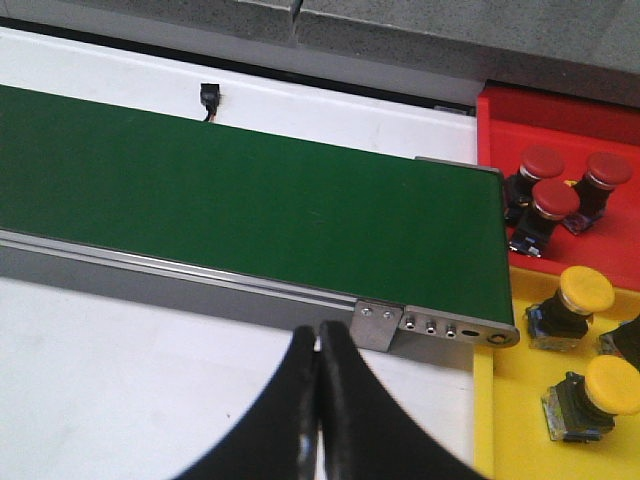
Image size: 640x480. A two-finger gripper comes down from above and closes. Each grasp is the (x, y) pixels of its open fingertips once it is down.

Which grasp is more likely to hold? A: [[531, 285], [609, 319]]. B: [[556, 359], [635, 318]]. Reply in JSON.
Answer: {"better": "A", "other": "slips"}

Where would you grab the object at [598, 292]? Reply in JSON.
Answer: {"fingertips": [[536, 280], [604, 334]]}

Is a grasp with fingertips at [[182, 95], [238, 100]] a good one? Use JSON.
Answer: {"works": true}

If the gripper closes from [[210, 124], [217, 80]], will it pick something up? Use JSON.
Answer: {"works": false, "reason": "blocked"}

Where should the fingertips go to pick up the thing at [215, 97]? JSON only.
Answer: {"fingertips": [[189, 86], [233, 112]]}

